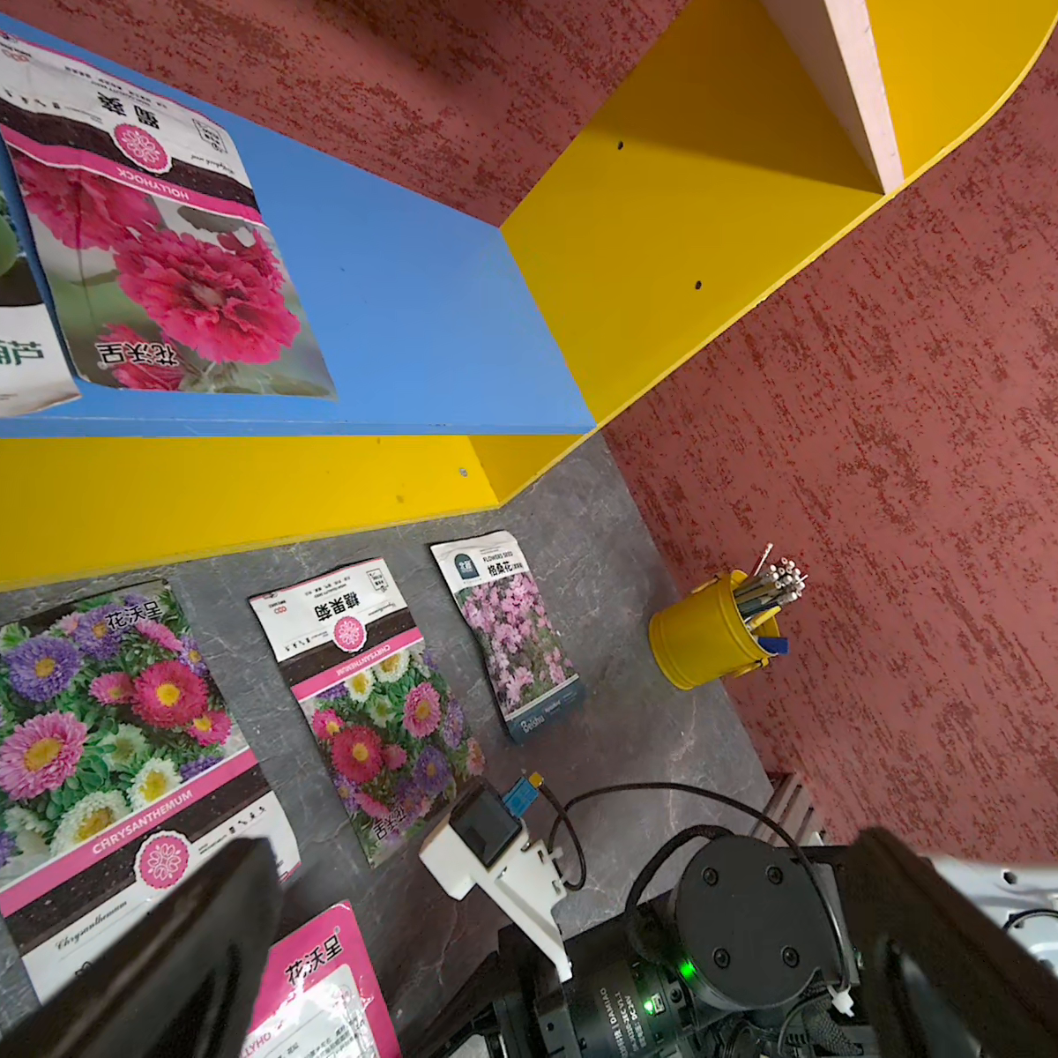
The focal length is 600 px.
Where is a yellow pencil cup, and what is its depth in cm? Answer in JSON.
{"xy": [703, 644], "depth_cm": 65.2}
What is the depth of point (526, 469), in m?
0.561
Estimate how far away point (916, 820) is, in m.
0.725
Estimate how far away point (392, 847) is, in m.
0.369
